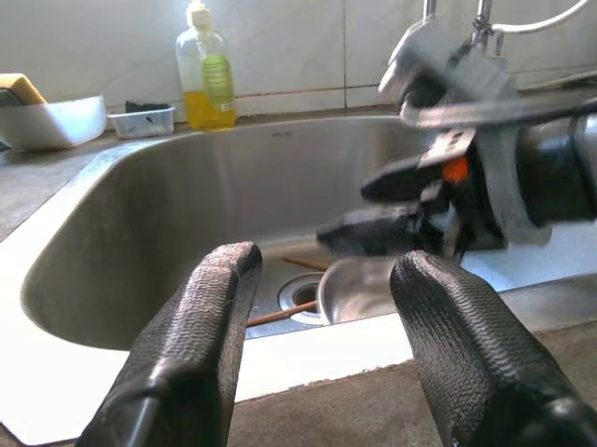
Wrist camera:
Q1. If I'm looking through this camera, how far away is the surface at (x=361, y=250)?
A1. About 23.1 centimetres

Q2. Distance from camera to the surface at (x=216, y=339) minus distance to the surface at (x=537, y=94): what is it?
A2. About -55.9 centimetres

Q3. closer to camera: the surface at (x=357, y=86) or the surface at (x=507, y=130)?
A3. The surface at (x=507, y=130)

